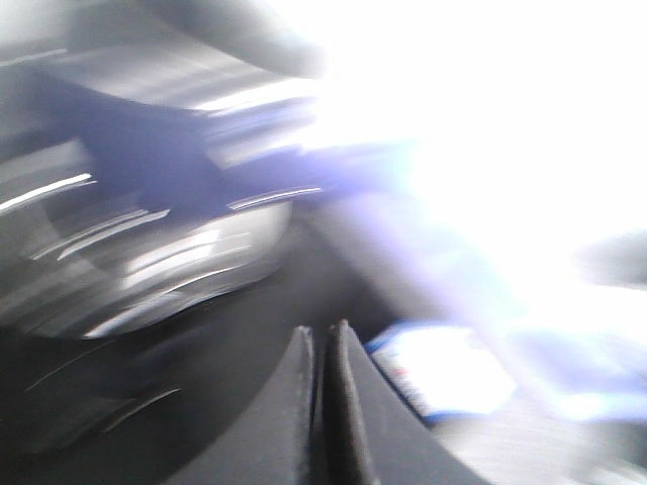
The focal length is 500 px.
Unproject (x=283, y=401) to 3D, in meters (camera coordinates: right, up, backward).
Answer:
(-0.007, -0.029, -0.080)

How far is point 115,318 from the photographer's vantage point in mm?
300

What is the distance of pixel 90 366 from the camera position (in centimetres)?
27.8

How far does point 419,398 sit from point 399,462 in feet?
0.980

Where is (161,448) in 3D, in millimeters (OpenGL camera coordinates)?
(-85, -118, -262)

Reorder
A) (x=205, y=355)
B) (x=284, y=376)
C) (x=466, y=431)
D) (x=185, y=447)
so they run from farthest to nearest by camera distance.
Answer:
(x=466, y=431) → (x=205, y=355) → (x=185, y=447) → (x=284, y=376)

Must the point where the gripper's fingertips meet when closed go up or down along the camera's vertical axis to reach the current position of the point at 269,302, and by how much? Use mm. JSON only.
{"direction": "down", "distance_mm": 24}

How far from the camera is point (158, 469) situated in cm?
25.5

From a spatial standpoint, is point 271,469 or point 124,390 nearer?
point 271,469

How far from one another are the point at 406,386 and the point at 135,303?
7.45 inches

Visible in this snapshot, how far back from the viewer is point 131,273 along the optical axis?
316 millimetres

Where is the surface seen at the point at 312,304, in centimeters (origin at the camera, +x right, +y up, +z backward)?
(-0.8, -6.1, -36.8)

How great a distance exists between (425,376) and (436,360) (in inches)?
0.87

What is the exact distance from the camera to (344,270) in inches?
16.09

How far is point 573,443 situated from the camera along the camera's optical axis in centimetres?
37.4

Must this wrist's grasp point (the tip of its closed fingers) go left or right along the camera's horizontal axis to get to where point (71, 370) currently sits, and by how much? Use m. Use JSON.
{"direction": "left", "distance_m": 0.137}

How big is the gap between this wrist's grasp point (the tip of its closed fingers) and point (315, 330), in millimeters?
240

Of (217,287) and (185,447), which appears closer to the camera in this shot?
(185,447)

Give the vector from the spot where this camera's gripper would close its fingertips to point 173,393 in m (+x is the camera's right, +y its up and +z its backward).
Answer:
(-0.085, -0.064, -0.167)

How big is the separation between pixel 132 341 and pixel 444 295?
26.1 cm

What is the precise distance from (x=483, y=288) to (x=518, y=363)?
78mm

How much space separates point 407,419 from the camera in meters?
0.077

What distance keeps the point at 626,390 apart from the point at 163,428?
39.7 cm

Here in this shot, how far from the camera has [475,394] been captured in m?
0.371

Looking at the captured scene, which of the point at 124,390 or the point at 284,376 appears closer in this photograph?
the point at 284,376

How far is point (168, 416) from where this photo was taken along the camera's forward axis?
274mm

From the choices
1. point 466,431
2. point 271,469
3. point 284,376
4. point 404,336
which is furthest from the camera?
point 404,336
